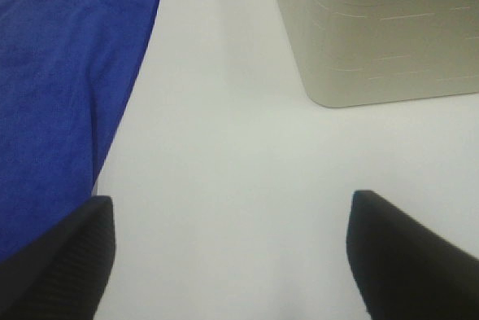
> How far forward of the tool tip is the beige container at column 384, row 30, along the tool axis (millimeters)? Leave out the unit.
254
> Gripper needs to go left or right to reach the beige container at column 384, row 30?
right
